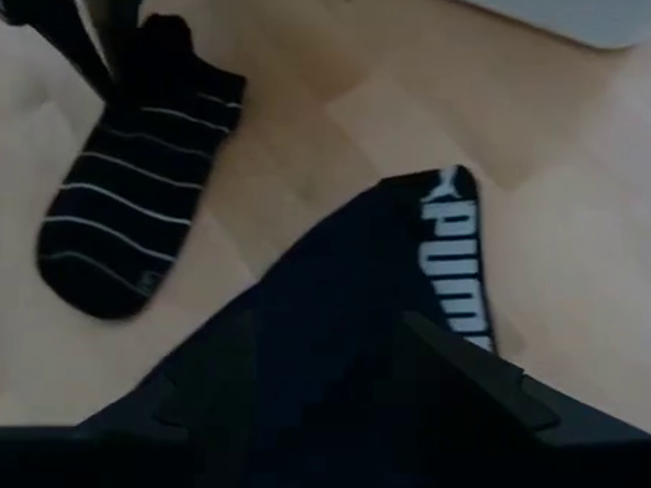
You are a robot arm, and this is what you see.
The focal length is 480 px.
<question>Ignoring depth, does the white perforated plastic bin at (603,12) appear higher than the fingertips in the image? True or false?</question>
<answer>true</answer>
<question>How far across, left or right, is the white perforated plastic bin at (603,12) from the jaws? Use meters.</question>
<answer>0.169 m right</answer>
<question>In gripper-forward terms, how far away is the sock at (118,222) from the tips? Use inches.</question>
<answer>5.6 in</answer>
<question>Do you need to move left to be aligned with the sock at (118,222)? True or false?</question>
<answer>true</answer>
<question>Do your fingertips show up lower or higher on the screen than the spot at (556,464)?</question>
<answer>higher</answer>
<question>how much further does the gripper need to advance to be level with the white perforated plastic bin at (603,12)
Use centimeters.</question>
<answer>19.5 cm</answer>
